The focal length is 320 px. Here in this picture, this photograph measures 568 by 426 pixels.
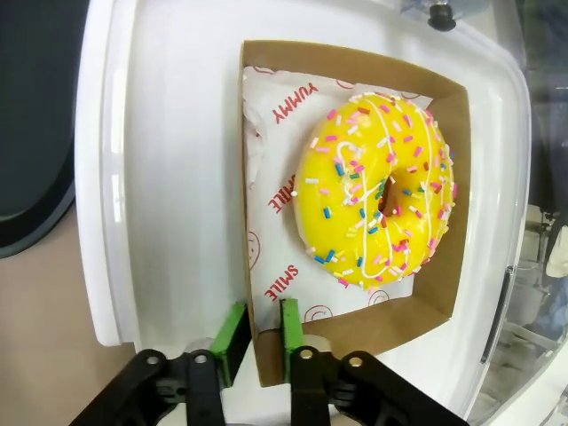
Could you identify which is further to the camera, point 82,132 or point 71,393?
point 71,393

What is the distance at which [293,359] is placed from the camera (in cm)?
9.8

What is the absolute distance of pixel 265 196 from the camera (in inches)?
5.76

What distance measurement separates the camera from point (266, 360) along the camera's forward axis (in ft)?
0.47

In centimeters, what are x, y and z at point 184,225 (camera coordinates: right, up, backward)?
(-4.3, -0.3, -13.4)

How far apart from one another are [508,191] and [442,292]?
126 mm

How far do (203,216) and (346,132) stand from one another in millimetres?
70

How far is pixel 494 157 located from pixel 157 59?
0.25 meters

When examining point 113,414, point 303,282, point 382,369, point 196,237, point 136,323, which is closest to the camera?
point 113,414

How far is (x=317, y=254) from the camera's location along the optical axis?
0.13 meters

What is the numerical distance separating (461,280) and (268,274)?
17.0cm

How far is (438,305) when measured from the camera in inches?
6.98

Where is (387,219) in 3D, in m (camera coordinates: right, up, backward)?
(0.047, 0.000, -0.141)

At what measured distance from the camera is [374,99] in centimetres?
12.7

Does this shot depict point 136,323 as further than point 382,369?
Yes

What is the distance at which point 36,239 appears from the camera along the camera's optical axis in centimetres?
10.3

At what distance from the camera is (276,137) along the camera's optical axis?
143 mm

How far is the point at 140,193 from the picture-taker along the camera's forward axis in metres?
0.12

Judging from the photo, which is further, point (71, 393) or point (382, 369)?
point (71, 393)

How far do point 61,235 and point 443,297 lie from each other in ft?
0.68

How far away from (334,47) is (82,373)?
7.69 inches

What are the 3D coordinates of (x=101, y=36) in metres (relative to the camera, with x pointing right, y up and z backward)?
(-0.067, 0.067, -0.091)

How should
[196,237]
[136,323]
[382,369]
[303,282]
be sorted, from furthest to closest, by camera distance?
[303,282], [196,237], [136,323], [382,369]
